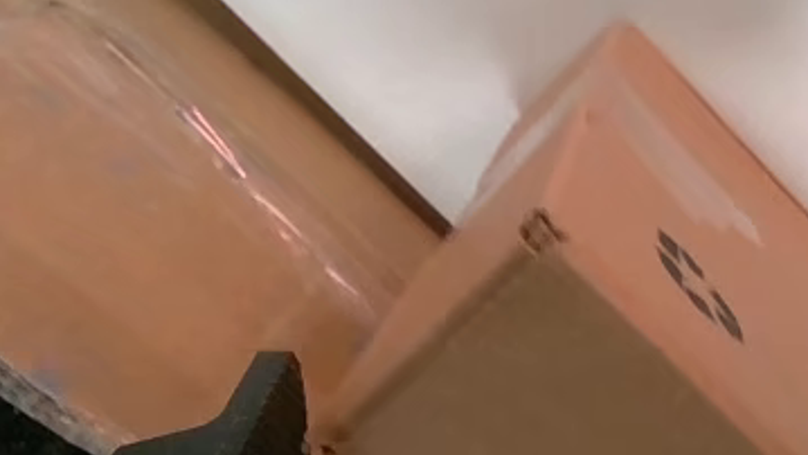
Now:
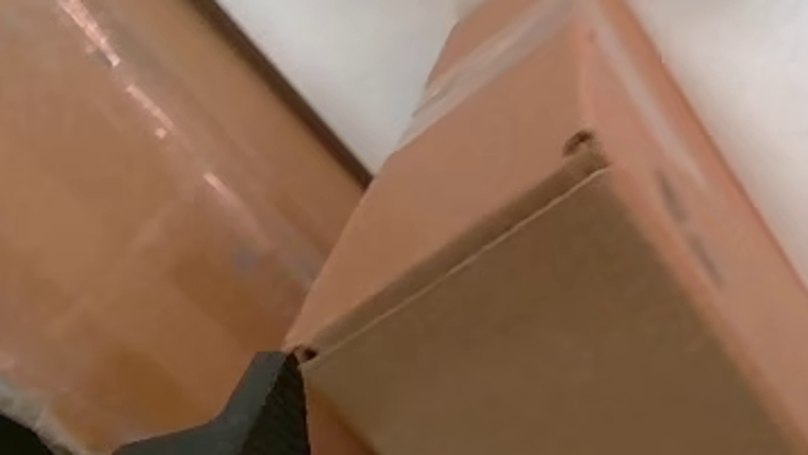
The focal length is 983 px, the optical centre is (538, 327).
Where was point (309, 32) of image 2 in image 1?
[410, 130]
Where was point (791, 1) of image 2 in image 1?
out of view
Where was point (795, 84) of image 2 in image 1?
out of view
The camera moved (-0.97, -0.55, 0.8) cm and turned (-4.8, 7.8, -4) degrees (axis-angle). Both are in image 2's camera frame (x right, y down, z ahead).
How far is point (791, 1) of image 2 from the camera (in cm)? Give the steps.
In image 1: out of view, so can't triangulate
Depth ≈ 32.0 cm
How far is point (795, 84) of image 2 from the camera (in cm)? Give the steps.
In image 1: out of view, so can't triangulate
Depth ≈ 33.7 cm
